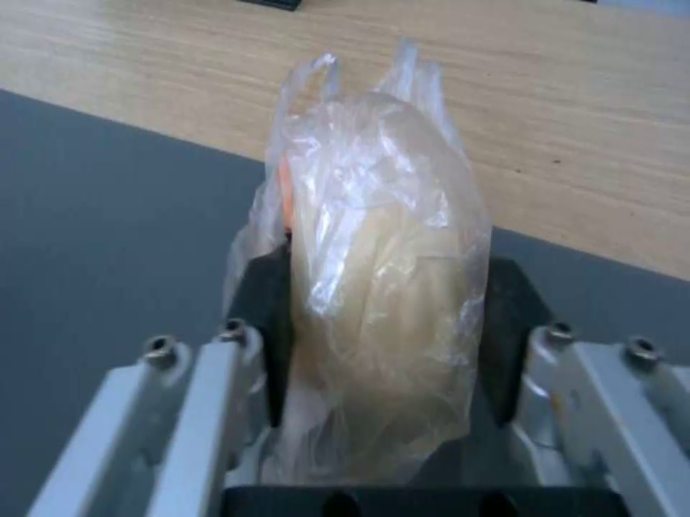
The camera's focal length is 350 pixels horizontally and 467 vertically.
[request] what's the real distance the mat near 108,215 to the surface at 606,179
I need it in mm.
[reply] 225 mm.
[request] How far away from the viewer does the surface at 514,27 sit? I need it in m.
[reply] 0.260 m.
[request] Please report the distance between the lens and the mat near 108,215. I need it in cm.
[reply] 14.2 cm.
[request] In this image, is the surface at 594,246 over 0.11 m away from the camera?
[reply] Yep.
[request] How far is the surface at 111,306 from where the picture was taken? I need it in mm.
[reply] 120 mm.
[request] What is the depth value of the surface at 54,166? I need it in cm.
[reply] 15.7 cm.
